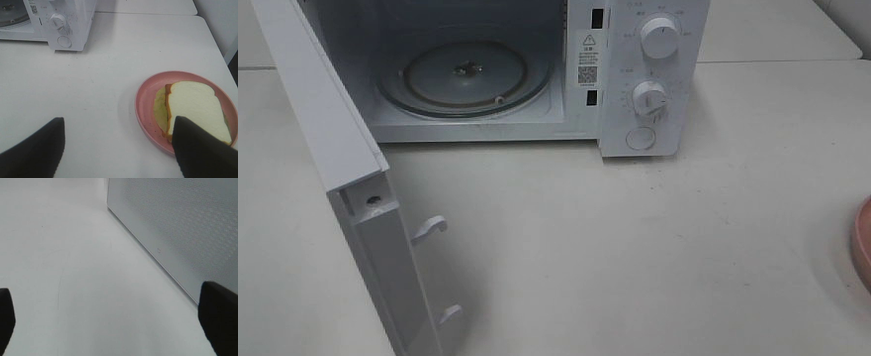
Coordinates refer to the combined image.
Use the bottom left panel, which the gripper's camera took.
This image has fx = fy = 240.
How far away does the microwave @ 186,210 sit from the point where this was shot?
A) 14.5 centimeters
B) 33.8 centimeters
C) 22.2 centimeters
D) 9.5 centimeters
B
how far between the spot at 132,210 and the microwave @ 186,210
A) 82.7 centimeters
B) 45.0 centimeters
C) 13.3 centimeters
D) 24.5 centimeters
C
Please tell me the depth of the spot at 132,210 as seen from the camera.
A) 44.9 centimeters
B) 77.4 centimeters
A
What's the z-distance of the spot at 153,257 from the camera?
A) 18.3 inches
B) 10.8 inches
A
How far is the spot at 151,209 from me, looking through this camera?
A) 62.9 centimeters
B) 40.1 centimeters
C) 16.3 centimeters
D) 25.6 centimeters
B
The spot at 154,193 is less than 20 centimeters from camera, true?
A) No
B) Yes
A
